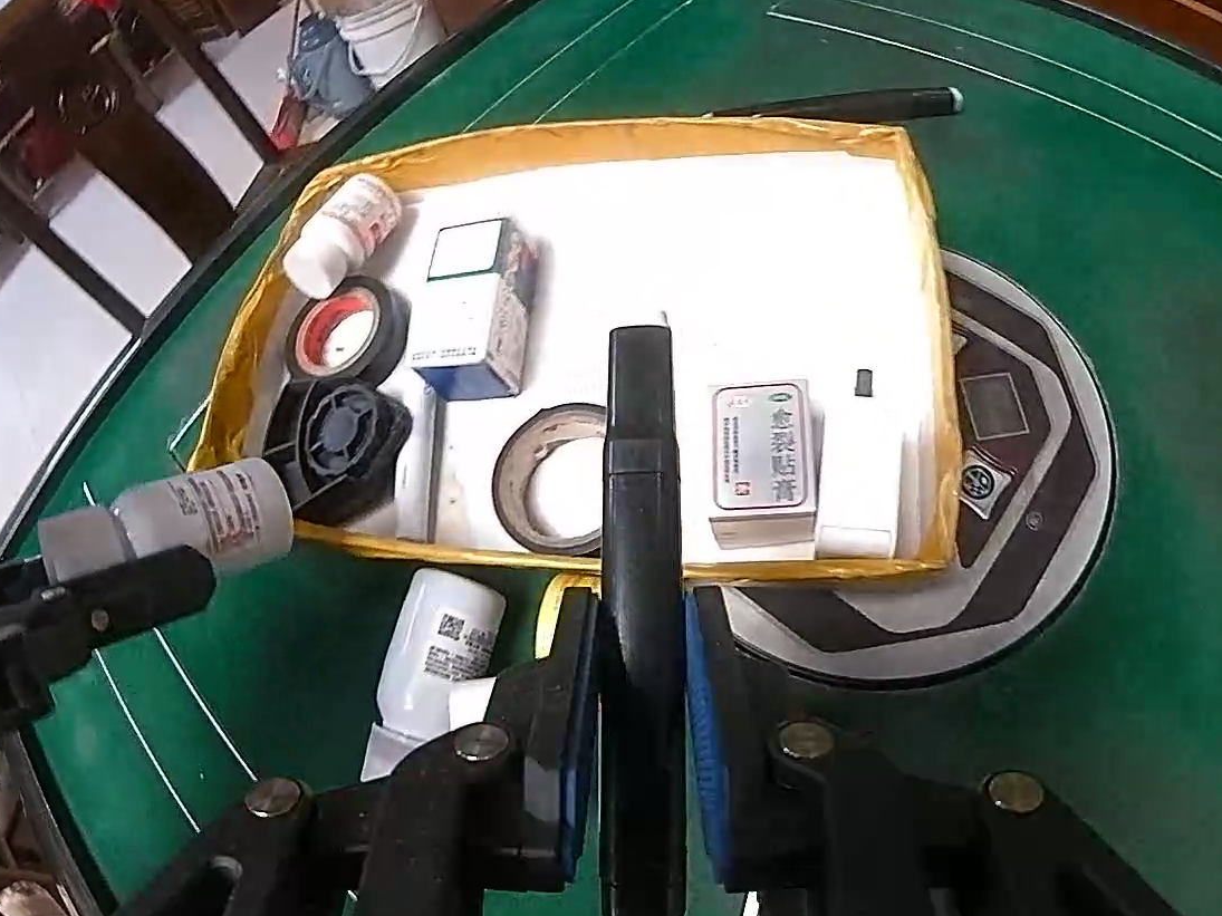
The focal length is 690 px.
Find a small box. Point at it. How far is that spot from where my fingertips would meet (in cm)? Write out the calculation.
Where the fingertips would meet: at (648, 613), depth: about 12.9 cm
Small box: at (766, 500), depth: about 20.1 cm
Ahead = object depth - fingertip depth = 20.1 - 12.9 = 7.2 cm
Right of the fingertips: about 3.5 cm
Down from the fingertips: about -1.4 cm
Distance = sqrt(ahead^2 + right^2 + down^2) = sqrt(7.2^2 + 3.5^2 + (-1.4)^2) = 8.1 cm
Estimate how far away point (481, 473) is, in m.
0.27
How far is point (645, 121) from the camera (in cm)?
27.4
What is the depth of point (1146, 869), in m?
0.15
